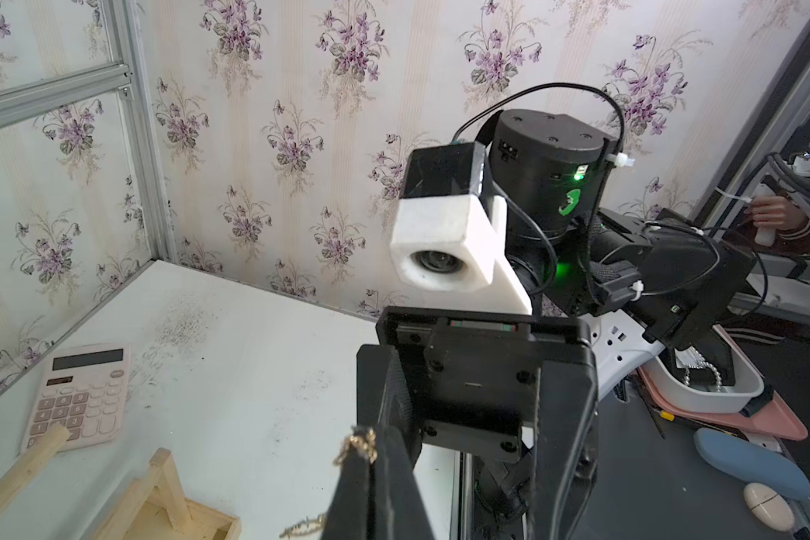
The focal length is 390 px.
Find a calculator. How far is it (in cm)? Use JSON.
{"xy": [83, 387], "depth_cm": 60.6}
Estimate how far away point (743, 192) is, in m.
0.587
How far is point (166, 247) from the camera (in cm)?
93.1
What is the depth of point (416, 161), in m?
0.158
